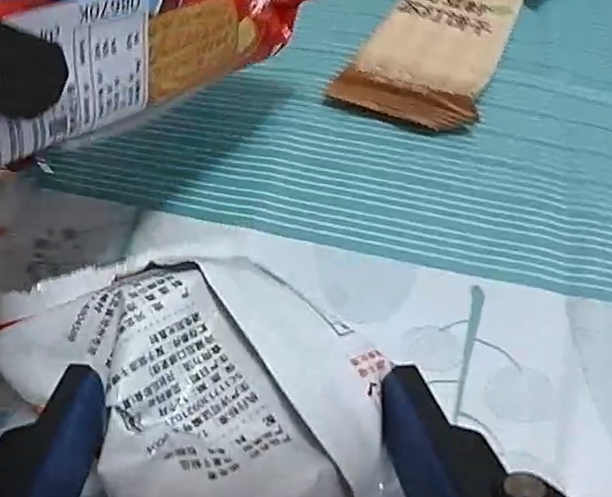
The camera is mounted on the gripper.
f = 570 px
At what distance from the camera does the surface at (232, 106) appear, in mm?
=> Roughly 239 mm.
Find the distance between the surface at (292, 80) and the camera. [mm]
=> About 245 mm from the camera.
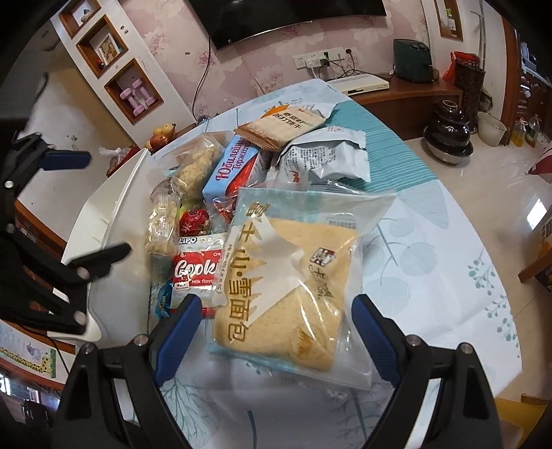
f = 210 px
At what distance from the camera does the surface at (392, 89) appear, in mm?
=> Roughly 833 mm.
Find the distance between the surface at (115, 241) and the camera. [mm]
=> About 187 mm from the camera.
